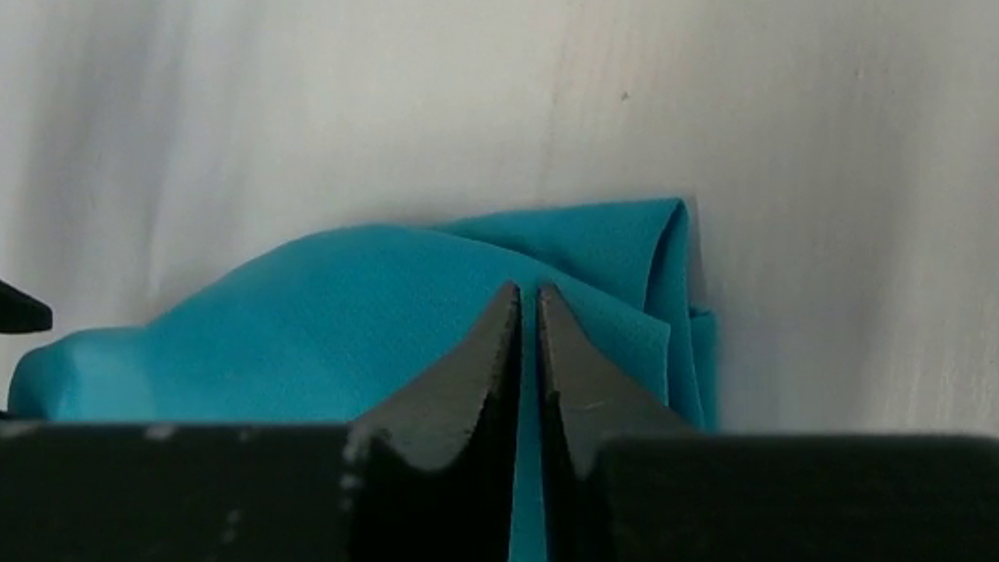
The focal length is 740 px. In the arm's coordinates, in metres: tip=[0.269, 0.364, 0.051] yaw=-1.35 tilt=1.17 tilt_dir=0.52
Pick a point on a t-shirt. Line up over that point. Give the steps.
T-shirt: pixel (303, 324)
Spot straight below the gripper: (608, 300)
Gap right in the image ≈ -0.075 m
Gap up in the image ≈ -0.005 m
Image right, in the arm's axes = (cos(yaw), sin(yaw)) = (cos(-1.35), sin(-1.35)) = (0.219, -0.976)
Image up, in the arm's axes = (-sin(yaw), cos(yaw)) = (0.976, 0.219)
Move = gap right · image right + gap up · image up = -0.075 · (0.219, -0.976) + (-0.005) · (0.976, 0.219) = (-0.021, 0.072) m
Goal = tip + move = (0.269, 0.364) + (-0.021, 0.072) = (0.248, 0.436) m
Length of the move = √((-0.021)² + 0.072²) = 0.075 m
Lined up before moving (within 0.02 m)? 0.075 ≥ 0.02, so no
